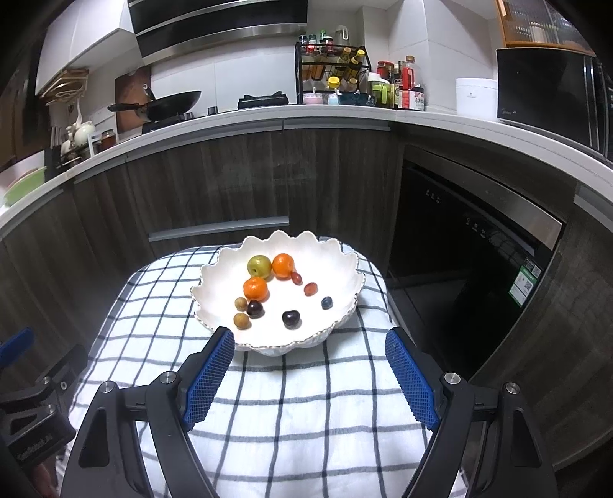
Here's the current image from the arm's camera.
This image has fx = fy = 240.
The depth of point 249,294 is 15.5 inches.
Straight-line distance, point 353,227 to point 420,364: 32.7 inches.
The photo places point 251,299 at a depth of 15.7 inches.
Point 235,141 and point 249,294 sit about 20.4 inches from each other.
Along the camera's viewing axis, point 420,364 is 3.1 inches out.
For point 499,226 versus point 235,141, the deeper object is point 235,141.
Along the camera's viewing axis, point 493,291 is 14.9 inches out.
